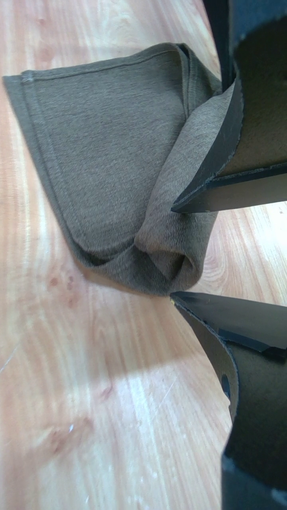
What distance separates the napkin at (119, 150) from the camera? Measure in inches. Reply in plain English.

About 8.8 inches.

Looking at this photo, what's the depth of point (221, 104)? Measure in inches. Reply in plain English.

Around 8.6 inches.

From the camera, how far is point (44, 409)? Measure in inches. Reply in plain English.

It's about 5.9 inches away.

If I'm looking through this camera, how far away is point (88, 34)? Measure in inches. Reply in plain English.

That's 10.7 inches.

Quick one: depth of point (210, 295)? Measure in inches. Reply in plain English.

The camera is 5.3 inches from point (210, 295).

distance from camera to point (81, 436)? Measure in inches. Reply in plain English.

It's 5.8 inches away.

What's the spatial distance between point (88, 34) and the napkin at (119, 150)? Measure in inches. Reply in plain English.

They're about 6.1 inches apart.

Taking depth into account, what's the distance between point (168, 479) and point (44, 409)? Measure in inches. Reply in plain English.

My estimate is 3.2 inches.

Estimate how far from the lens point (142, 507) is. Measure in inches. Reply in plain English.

Approximately 5.6 inches.

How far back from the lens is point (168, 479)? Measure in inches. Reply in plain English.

Estimated at 5.8 inches.

